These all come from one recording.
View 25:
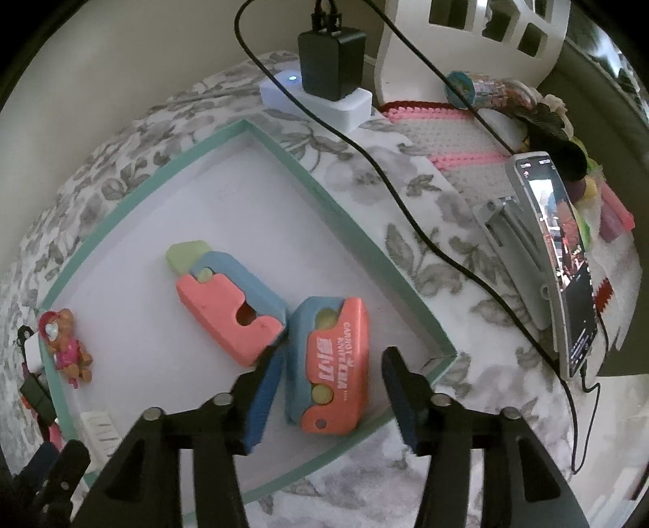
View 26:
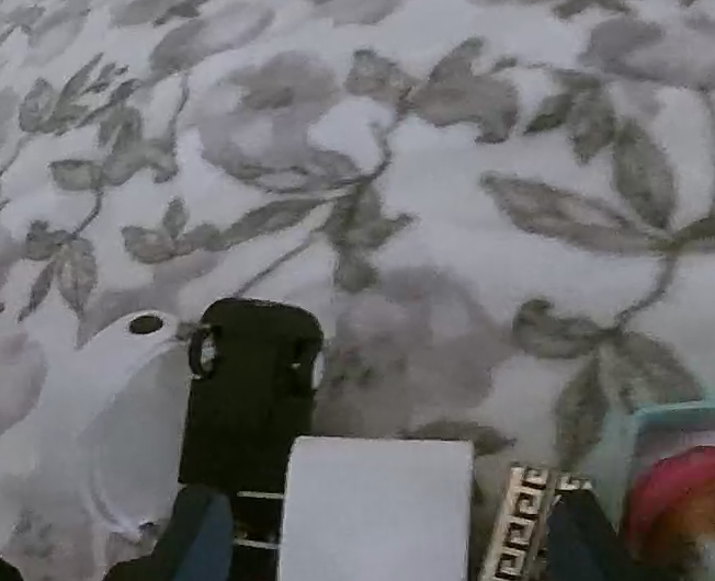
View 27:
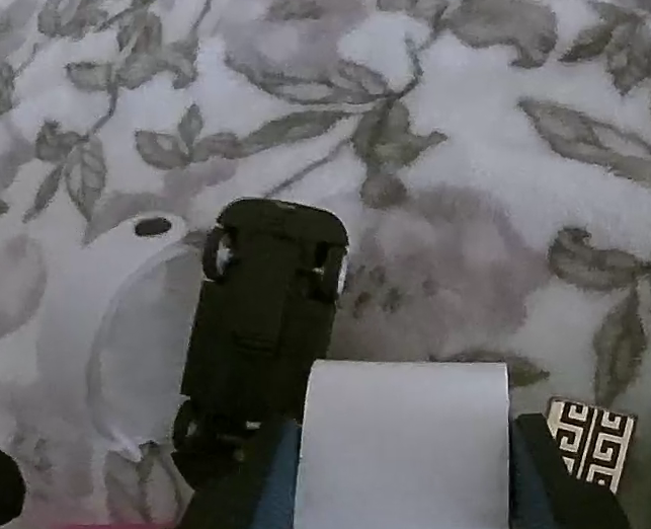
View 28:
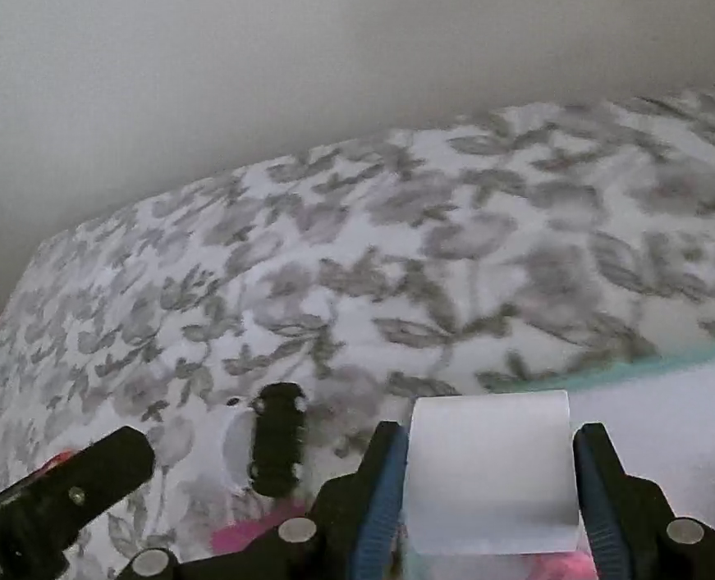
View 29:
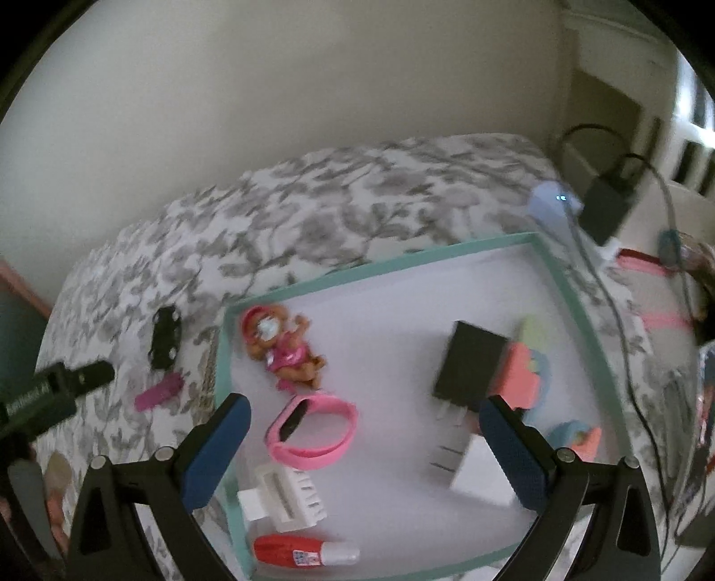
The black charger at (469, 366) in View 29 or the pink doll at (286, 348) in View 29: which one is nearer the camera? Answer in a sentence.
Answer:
I'd say the black charger.
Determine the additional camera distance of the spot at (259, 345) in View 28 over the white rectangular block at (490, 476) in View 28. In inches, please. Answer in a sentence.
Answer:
The spot at (259, 345) in View 28 sits 11.2 inches further back.
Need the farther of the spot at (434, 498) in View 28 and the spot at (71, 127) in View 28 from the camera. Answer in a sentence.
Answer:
That's the spot at (71, 127) in View 28.
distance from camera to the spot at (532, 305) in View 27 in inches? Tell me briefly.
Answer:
Depth: 6.0 inches.
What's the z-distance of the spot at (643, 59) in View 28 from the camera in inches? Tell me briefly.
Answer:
Estimated at 15.2 inches.
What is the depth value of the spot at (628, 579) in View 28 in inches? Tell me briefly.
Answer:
Somewhere near 2.4 inches.
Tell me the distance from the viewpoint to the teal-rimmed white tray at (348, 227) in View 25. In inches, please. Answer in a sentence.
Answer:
That's 5.5 inches.
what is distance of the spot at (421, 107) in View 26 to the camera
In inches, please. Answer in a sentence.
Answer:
It's 9.1 inches away.
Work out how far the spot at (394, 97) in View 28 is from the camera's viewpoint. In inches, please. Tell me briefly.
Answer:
Roughly 19.7 inches from the viewpoint.
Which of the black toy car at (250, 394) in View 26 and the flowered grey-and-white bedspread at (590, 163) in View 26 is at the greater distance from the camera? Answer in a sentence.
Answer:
The flowered grey-and-white bedspread lies farther out.
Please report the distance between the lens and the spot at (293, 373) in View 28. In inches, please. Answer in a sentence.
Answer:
It's roughly 14.2 inches from the lens.
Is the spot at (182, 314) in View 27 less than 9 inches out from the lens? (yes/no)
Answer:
yes
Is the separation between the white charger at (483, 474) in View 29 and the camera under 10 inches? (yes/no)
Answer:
yes
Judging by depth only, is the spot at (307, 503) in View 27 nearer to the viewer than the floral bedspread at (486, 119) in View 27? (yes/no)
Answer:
yes
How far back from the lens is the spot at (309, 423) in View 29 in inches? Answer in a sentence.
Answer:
I'd say 7.6 inches.
